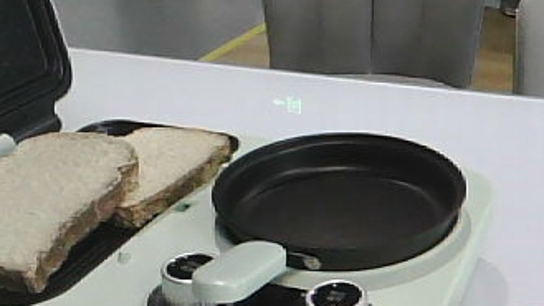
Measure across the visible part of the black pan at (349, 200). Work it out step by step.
True size ≈ 15.8 cm
Edge pixels: (214, 202), (462, 202)
Size in the image = 462 − 214 = 248 px
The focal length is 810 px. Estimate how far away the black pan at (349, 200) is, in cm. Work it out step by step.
Distance from the camera = focal length × true size ÷ size in the image = 810 × 15.8 ÷ 248 = 51.6 cm
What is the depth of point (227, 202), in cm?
52.9
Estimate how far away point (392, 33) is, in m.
1.824
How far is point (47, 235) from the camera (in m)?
0.465
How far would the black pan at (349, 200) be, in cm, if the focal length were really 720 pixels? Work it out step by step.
Distance from the camera = focal length × true size ÷ size in the image = 720 × 15.8 ÷ 248 = 45.9 cm
